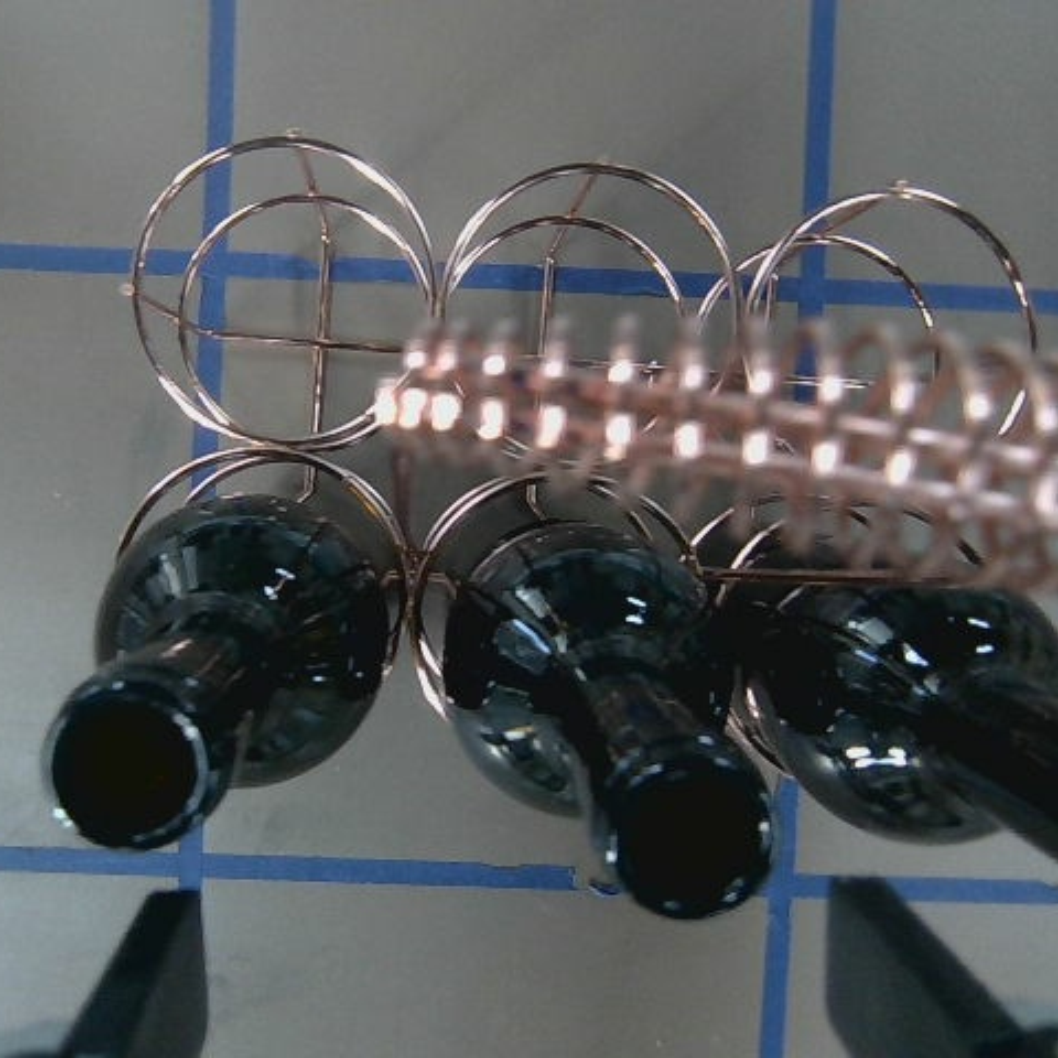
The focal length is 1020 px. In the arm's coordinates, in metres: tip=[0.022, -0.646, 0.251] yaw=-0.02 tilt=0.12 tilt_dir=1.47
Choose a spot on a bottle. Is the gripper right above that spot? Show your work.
Bottle: at (243, 611)
Going straight down, the gripper lands at: (480, 778)
Error right in the picture ~ -0.049 m
Error up in the picture ~ 0.045 m
Picture right, in the arm's axes = (cos(yaw), sin(yaw)) = (cos(-0.02), sin(-0.02)) = (1.000, -0.020)
Picture up, in the arm's axes = (-sin(yaw), cos(yaw)) = (0.020, 1.000)
Move = error right * picture right + error up * picture up = -0.049 * (1.000, -0.020) + 0.045 * (0.020, 1.000) = (-0.048, 0.046) m
Target = tip + move = (0.022, -0.646) + (-0.048, 0.046) = (-0.026, -0.600) m
Length of the move = sqrt((-0.048)**2 + 0.046**2) = 0.066 m
Lined up (within 0.02 m)? 0.066 >= 0.02, so no
